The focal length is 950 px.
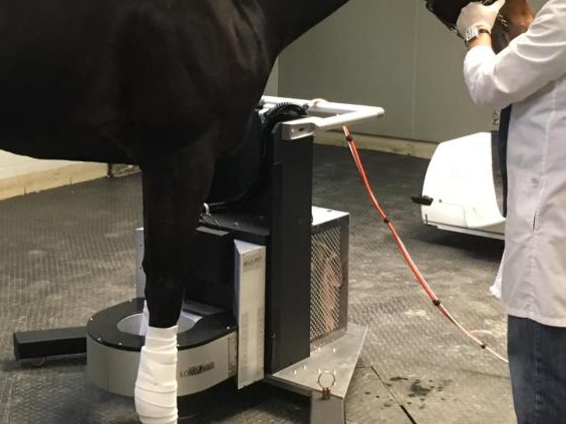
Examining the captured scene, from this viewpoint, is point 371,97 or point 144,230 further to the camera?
point 371,97

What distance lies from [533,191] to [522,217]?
0.06 m

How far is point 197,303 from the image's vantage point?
9.42ft

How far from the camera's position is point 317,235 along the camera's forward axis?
2.90 meters

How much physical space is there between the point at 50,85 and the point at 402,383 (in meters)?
1.53

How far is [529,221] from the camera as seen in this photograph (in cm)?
203

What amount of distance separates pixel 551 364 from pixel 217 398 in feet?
3.66

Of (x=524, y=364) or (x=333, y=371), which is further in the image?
(x=333, y=371)

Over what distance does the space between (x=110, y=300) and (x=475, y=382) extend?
144 cm

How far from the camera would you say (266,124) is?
107 inches

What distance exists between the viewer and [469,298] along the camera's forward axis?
3.94m

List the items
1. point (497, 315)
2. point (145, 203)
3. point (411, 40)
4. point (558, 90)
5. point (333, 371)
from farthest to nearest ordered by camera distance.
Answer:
1. point (411, 40)
2. point (497, 315)
3. point (333, 371)
4. point (145, 203)
5. point (558, 90)

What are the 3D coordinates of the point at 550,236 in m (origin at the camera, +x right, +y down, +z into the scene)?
(0.53, 0.05, 2.00)

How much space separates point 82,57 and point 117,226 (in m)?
2.75

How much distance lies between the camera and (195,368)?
260 centimetres

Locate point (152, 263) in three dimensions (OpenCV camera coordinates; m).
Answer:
(-0.33, 0.13, 2.34)

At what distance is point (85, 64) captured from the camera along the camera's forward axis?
217cm

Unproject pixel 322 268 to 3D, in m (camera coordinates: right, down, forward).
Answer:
(0.12, 0.17, 2.97)

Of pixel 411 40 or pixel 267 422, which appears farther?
pixel 411 40

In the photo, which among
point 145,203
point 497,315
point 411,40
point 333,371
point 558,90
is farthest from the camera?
point 411,40

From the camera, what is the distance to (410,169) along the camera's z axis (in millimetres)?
6539

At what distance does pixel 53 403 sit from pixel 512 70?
1.64 metres

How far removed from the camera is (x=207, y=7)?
7.41 feet
